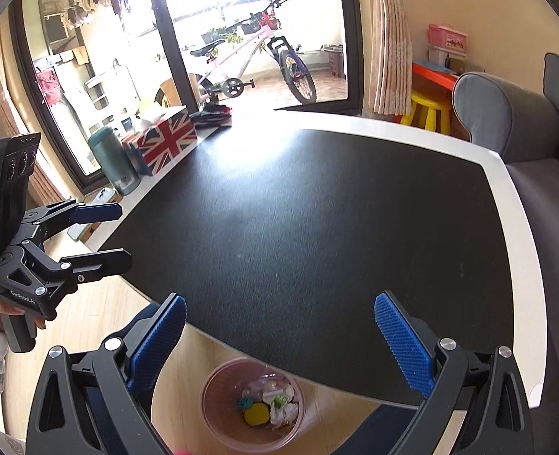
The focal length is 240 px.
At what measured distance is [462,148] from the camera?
38.1 cm

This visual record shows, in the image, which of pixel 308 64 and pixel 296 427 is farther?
pixel 308 64

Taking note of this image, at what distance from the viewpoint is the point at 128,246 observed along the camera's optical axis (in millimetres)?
332

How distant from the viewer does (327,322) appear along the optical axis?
0.22 metres

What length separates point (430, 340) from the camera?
6.9 centimetres

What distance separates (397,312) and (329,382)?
0.448 feet

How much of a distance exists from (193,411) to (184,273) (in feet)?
1.78

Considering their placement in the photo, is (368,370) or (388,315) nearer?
(388,315)

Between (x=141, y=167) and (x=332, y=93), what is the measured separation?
1866 millimetres

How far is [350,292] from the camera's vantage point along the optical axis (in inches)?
9.27

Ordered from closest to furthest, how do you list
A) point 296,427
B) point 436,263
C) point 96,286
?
1. point 436,263
2. point 296,427
3. point 96,286

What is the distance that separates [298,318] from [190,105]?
1422 mm

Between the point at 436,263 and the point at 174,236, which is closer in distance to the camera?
the point at 436,263

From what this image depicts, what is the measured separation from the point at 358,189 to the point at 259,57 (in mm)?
1582

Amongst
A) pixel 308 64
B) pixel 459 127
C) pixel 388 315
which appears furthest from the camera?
pixel 308 64

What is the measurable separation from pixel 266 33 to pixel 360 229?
165.1cm

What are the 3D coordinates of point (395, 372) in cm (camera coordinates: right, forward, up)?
(10.9, 17.0, -13.5)

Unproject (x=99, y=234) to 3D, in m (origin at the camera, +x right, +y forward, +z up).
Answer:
(-0.362, 0.371, -0.013)

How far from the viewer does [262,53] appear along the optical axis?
1.36 meters

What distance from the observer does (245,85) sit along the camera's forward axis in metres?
1.51

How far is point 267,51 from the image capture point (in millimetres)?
1348

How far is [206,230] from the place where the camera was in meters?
0.33

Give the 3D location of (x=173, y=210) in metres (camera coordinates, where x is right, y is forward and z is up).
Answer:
(-0.180, 0.373, 0.030)
